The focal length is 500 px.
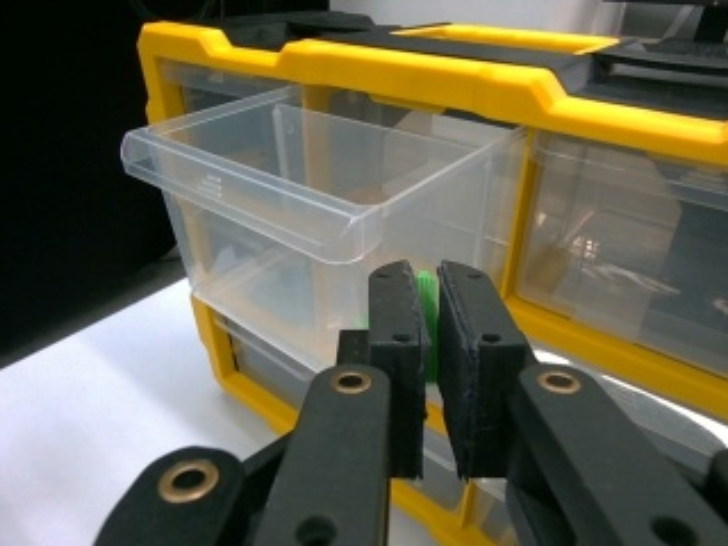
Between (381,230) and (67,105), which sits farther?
(67,105)

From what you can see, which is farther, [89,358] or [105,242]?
[105,242]

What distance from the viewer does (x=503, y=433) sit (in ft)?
0.260

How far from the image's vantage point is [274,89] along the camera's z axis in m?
0.235

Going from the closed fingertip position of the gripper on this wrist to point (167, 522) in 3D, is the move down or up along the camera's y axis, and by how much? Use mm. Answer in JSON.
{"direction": "down", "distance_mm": 20}

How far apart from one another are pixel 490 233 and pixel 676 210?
0.218ft

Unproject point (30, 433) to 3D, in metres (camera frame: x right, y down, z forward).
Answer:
(-0.288, 0.139, 0.435)

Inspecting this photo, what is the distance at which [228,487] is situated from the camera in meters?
0.057

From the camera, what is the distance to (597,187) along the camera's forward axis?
18.0 cm

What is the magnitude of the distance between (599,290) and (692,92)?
8.4cm

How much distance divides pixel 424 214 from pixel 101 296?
5.094 ft

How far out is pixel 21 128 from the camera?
114.6 cm

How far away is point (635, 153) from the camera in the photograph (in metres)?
0.160

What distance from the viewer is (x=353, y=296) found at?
0.529ft

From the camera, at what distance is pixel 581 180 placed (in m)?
0.183

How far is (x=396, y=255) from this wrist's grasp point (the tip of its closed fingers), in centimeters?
3.9

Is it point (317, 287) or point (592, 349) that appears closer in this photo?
point (317, 287)

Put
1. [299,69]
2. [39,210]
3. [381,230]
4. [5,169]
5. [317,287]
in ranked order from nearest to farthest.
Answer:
1. [381,230]
2. [317,287]
3. [299,69]
4. [5,169]
5. [39,210]

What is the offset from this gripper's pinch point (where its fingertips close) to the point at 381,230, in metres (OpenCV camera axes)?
(-0.008, -0.018, 0.023)

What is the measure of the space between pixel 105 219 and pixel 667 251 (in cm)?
148.4

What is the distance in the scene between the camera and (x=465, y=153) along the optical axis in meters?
0.186

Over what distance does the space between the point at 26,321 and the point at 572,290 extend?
1.505 metres

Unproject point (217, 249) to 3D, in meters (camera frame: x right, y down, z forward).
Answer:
(-0.060, -0.010, 0.204)

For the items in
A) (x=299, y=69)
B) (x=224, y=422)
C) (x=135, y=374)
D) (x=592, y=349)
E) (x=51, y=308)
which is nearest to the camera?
(x=592, y=349)

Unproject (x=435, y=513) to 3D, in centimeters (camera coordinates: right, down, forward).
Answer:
(5.0, 16.6, 33.9)

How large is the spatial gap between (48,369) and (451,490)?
1.362ft

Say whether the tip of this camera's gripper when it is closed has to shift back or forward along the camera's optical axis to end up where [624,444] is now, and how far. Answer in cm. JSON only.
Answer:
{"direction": "back", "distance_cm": 5.5}
